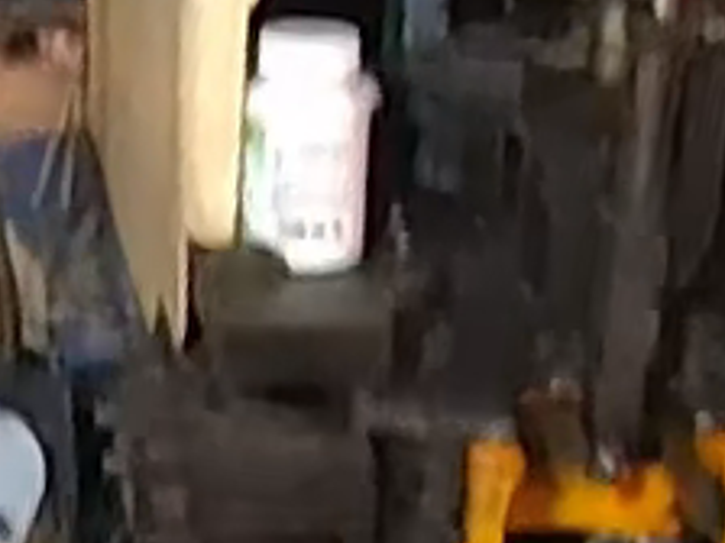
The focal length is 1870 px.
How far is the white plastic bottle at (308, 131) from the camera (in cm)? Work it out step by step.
Endpoints: (320, 19), (296, 273)
Actual size ≈ 10.1 cm
Apparent size = √((320 - 296)² + (273 - 19)²) = 255 px
Depth = focal length · actual size / apparent size = 1870 · 10.1 / 255 = 74.1 cm
